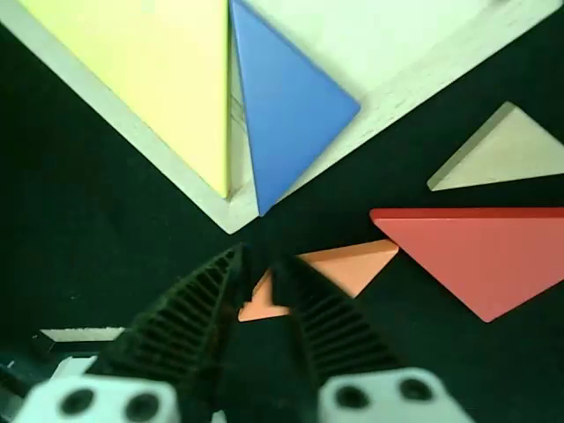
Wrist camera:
Looking through the camera, the dark blue triangle @ column 282, row 106 is about 12.5 cm away.
The big yellow triangle @ column 159, row 70 sits 12.3 cm from the camera.
Between the square wooden tray @ column 422, row 75 and the red triangle @ column 481, row 251, the one that comes first in depth is the square wooden tray.
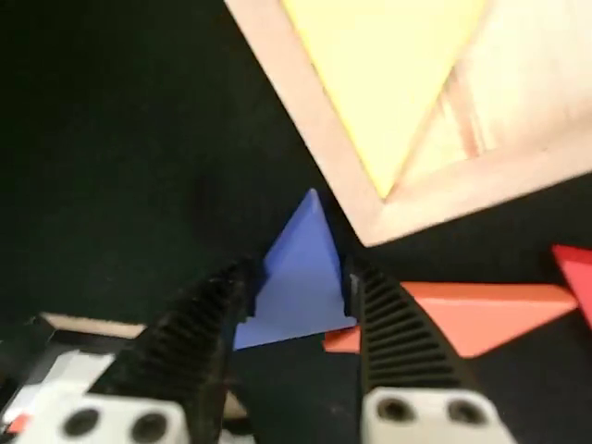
Looking through the camera, the blue triangle @ column 298, row 260 is about 11.7 cm away.
Point column 448, row 368 sits 8.7 cm from the camera.
Between point column 206, row 337 and point column 258, row 235, the one that comes first in depth is point column 206, row 337.
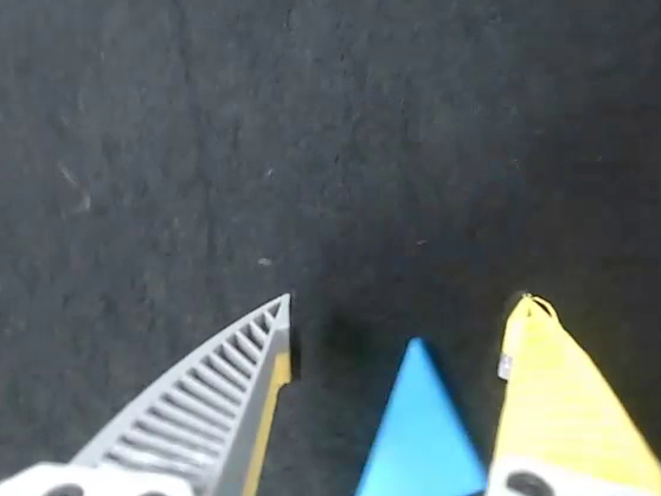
Looking through the camera, the light blue triangle @ column 418, row 443 is about 12.1 cm away.
Point column 187, row 255 sits 13.5 cm from the camera.
Between point column 209, row 294 and point column 154, row 431, the one that comes first in depth is point column 154, row 431.
